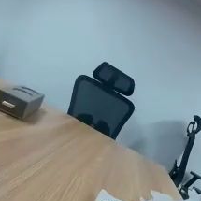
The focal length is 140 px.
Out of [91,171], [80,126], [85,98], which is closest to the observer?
[91,171]

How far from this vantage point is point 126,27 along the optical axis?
159.5 cm

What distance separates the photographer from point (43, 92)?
5.577ft

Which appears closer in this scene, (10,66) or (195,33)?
(195,33)

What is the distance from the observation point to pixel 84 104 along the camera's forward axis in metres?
1.097

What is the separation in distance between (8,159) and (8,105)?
0.244 metres

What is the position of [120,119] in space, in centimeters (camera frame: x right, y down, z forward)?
(17.0, 15.3, 116.4)

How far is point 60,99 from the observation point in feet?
5.468

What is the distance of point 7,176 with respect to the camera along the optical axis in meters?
0.209

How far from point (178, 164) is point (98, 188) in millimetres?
1251

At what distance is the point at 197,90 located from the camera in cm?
143.2

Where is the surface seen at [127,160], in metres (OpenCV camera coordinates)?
(0.116, 0.260, 0.569)

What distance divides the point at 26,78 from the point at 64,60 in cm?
53.2

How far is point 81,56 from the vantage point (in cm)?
165.9

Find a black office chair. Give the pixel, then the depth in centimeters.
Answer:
[103,102], 113.7 centimeters

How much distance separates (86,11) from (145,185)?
190.6 centimetres

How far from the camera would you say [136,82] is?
155.0 centimetres
